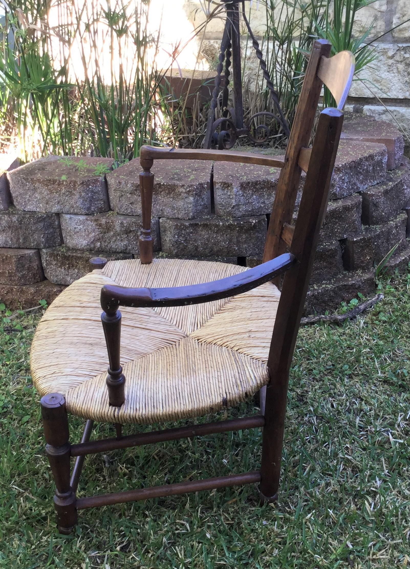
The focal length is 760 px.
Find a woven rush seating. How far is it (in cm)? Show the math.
Location: (157, 346)
Opposite edges: (31, 356), (271, 334)
Span in the image = √((271 − 31)² + (356 − 334)²) = 241 px
Real span ≈ 51.1 cm
Depth = focal length × real span ÷ span in the image = 760 × 51.1 ÷ 241 = 161.1 cm
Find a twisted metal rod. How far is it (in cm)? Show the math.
Location: (217, 85)
Opposite edges: (206, 147), (227, 20)
Span in the image = √((227 − 206)² + (147 − 20)²) = 129 px
Real span ≈ 42.2 cm
Depth = focal length × real span ÷ span in the image = 760 × 42.2 ÷ 129 = 248.6 cm
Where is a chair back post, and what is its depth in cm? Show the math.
Location: (297, 293)
Opposite edges: (263, 495), (328, 108)
Span in the image = √((328 − 263)² + (495 − 108)²) = 392 px
Real span ≈ 74.8 cm
Depth = focal length × real span ÷ span in the image = 760 × 74.8 ÷ 392 = 145.0 cm
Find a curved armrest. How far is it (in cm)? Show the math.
Location: (196, 291)
Opposite edges: (102, 306), (295, 261)
Span in the image = √((295 − 102)² + (306 − 261)²) = 198 px
Real span ≈ 35.0 cm
Depth = focal length × real span ÷ span in the image = 760 × 35.0 ÷ 198 = 134.3 cm
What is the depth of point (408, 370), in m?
2.137
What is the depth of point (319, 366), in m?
2.193
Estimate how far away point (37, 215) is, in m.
2.375
